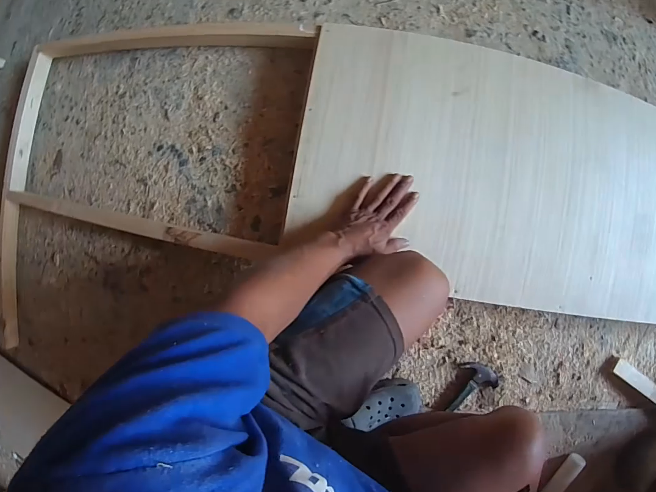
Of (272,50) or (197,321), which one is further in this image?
(272,50)

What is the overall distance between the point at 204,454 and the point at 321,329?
0.306m

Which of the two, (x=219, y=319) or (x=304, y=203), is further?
(x=304, y=203)

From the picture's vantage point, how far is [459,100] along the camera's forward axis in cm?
61.8

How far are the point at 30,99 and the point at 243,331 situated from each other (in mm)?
1039

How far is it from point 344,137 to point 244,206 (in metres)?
0.254

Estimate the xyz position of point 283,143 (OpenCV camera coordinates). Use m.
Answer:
(-0.090, -0.208, 0.739)

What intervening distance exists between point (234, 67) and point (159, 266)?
1.563 ft

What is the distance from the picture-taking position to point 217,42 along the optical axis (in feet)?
2.432

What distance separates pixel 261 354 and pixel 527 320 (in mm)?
618

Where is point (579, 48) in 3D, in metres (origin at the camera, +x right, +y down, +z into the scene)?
(0.598, -0.458, 0.640)

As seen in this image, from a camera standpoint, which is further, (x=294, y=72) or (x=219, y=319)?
(x=294, y=72)

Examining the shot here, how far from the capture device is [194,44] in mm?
747

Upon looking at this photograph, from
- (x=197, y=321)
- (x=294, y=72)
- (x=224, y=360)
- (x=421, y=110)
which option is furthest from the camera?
(x=294, y=72)

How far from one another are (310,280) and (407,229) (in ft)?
0.828

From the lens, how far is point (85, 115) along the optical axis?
0.814 m

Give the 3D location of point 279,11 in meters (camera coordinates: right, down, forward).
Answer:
(-0.109, -0.527, 0.720)

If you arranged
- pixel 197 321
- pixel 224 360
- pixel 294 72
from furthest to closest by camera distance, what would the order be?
pixel 294 72 → pixel 197 321 → pixel 224 360

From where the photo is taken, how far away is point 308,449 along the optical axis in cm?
31.0

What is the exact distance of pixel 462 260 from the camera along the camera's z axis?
25.18 inches

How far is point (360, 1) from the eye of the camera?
69.9 cm

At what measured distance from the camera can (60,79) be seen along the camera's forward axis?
81.9 cm

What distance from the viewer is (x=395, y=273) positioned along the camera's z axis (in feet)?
1.663
